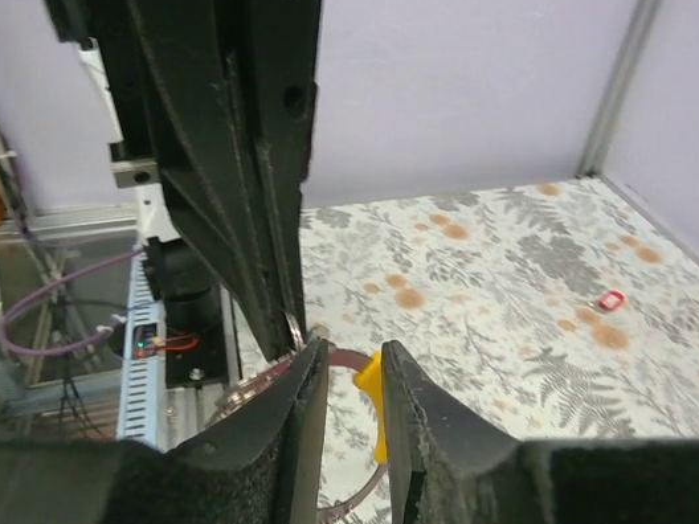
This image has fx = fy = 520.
Input: how far away is the point at (461, 132) from the point at (547, 343)
a. 35.5 in
b. 17.3 in
Output: b
Input: What's nearer the camera in this picture, the point at (355, 270) or the point at (370, 344)?
a. the point at (355, 270)
b. the point at (370, 344)
Output: b
Input: The point at (209, 125) and the point at (581, 159): how much farther off is the second one?
a. 94.5 in
b. 57.2 in
c. 155.9 in
d. 34.7 in
Output: d
